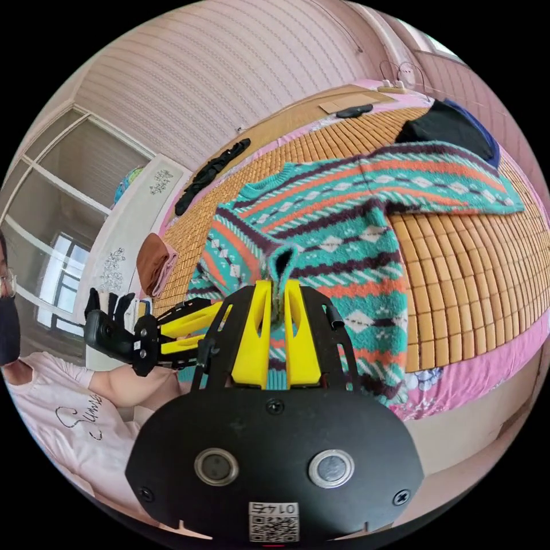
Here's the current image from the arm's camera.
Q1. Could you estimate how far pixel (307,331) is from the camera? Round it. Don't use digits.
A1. eight centimetres

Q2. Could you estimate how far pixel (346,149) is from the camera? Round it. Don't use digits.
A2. thirty-four centimetres

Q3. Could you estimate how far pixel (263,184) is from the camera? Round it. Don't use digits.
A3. forty-five centimetres

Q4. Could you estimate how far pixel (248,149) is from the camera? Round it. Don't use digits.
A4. seventy-eight centimetres

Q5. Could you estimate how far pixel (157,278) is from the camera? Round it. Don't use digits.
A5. sixty-five centimetres

